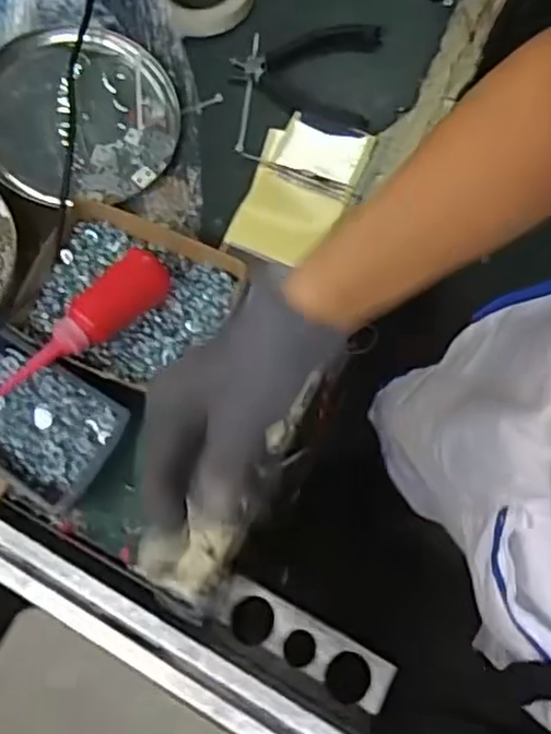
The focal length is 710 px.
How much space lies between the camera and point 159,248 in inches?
24.70

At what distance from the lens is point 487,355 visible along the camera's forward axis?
0.48 m

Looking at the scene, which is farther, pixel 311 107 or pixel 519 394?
pixel 311 107

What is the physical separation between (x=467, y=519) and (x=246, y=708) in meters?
0.24

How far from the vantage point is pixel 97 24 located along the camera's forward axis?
2.142ft

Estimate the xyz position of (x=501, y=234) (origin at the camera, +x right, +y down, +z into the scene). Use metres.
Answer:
(0.122, -0.073, 0.376)

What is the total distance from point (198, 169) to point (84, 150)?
11.1 centimetres

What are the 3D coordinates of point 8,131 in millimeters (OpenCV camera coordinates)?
(-250, -223, 641)

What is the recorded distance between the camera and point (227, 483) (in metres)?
0.36

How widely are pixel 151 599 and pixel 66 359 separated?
201 millimetres

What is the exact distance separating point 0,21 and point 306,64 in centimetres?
30.7

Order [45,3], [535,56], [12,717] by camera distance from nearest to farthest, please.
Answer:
[535,56] → [12,717] → [45,3]

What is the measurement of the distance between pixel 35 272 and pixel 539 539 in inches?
16.93

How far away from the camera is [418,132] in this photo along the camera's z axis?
0.65 m

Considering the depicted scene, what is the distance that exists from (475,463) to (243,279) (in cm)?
26.5

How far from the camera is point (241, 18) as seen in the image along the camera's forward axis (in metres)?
0.70

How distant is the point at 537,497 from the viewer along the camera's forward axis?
0.38m

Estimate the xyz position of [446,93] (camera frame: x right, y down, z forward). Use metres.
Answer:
(0.168, -0.269, 0.664)

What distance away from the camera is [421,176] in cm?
35.3

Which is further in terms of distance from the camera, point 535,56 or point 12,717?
point 12,717

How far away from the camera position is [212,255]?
23.98 inches

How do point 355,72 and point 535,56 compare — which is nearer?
point 535,56

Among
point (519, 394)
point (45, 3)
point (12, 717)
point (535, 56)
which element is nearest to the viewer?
point (535, 56)
